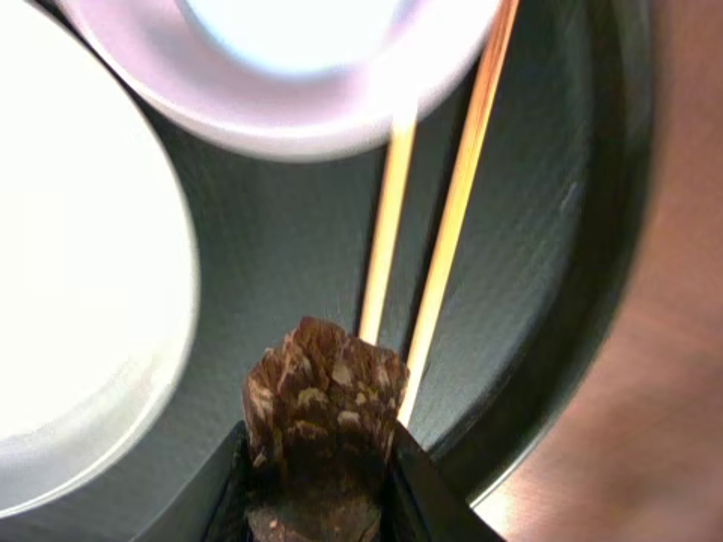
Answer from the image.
Give me the depth of the spot at pixel [503, 271]. Reply in plain English.

20.8 centimeters from the camera.

From the camera, how far is the spot at pixel [15, 207]? Reply in plain English.

Close to 15.2 centimeters.

Checking: how far is the spot at pixel [417, 196] from my camera right now? Reply in plain English.

Roughly 19.2 centimeters from the viewpoint.

please estimate depth for the spot at pixel [163, 441]
Reply in plain English.

About 19.6 centimeters from the camera.

